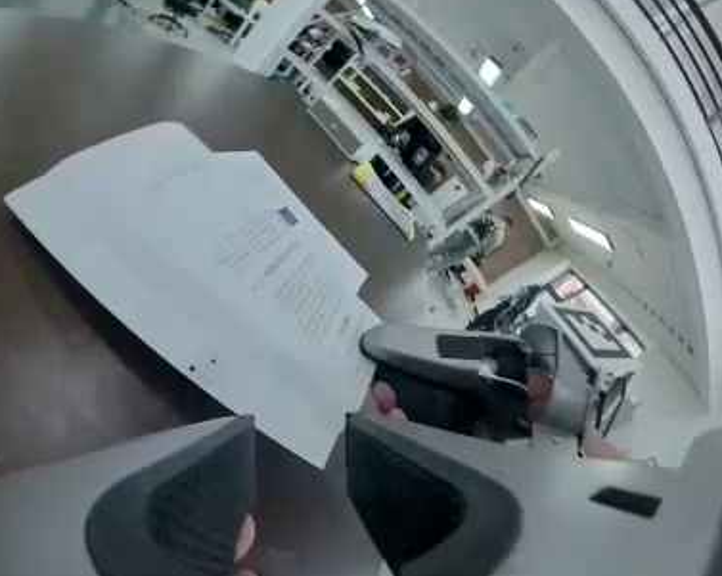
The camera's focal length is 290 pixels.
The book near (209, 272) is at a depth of 20 cm.
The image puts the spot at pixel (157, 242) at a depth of 18 cm.
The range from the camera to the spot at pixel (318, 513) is 19 cm.
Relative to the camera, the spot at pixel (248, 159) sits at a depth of 37 cm.
